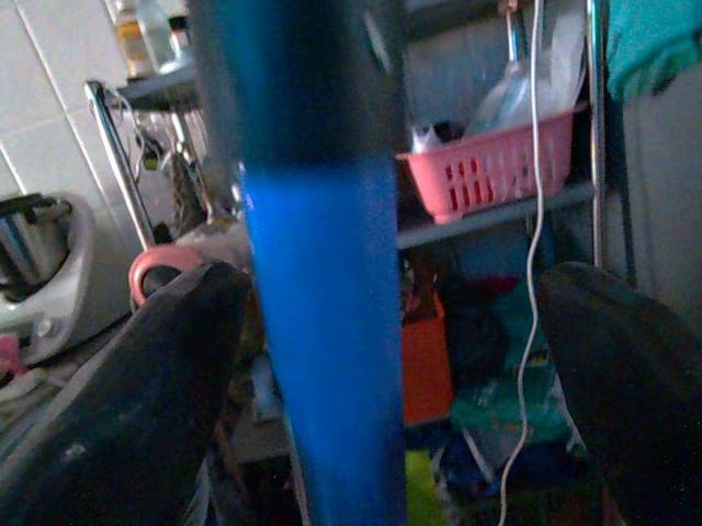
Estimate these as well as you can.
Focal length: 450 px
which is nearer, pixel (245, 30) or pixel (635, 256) Pixel (245, 30)
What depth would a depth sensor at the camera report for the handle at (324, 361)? About 7.3 cm
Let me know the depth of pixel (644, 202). About 68.6 cm
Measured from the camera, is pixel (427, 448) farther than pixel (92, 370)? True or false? True
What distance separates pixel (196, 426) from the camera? About 7.0 cm
